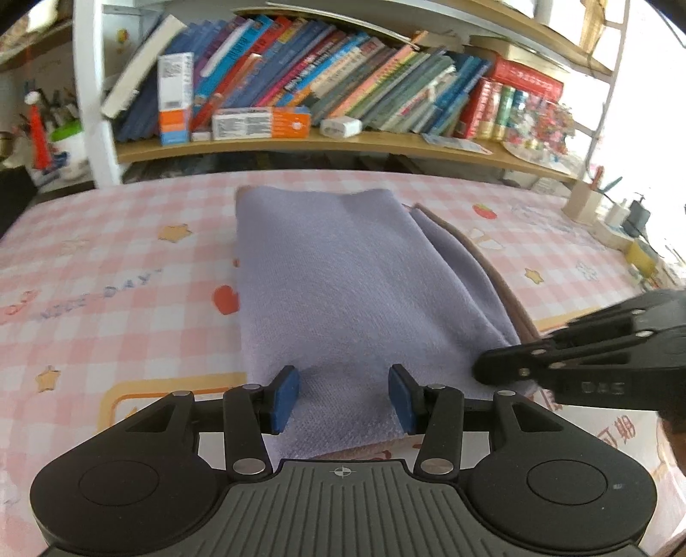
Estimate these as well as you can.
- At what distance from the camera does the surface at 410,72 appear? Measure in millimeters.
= 438
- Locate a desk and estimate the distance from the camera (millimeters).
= 107,266, 258 millimetres
